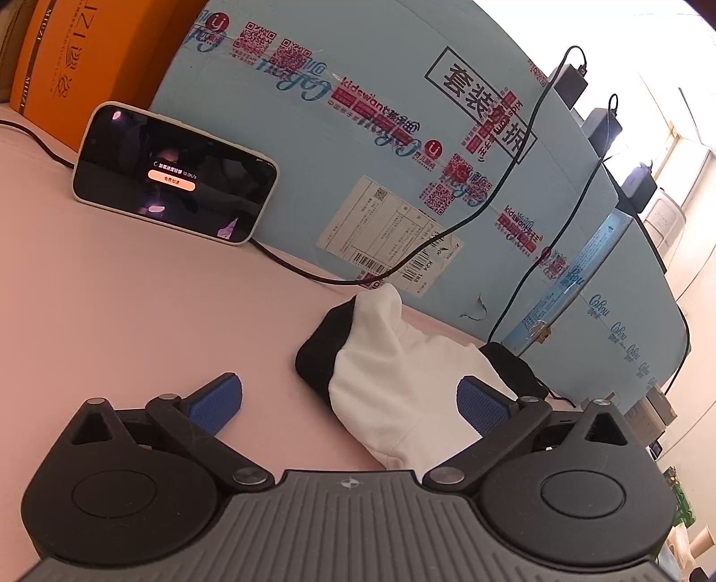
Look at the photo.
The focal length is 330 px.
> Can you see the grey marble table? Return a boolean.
False
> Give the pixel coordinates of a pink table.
(134, 323)
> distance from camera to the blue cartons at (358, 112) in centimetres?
22.6 centimeters.
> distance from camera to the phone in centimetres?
I'd estimate 20.2 centimeters.
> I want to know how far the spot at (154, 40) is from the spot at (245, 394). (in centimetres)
That's roughly 27.3 centimeters.
